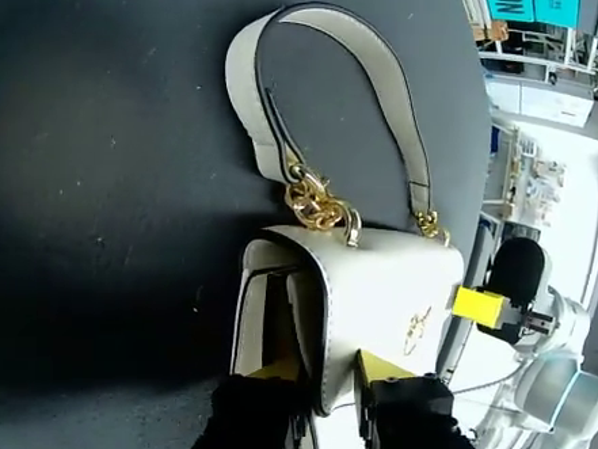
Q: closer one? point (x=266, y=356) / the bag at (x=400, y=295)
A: Point (x=266, y=356)
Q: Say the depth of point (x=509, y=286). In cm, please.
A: 24.9 centimetres
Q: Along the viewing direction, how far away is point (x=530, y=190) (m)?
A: 3.441 metres
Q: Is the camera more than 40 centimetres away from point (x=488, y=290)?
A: No
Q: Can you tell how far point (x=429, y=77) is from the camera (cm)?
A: 20.7 centimetres
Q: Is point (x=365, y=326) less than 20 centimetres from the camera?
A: Yes
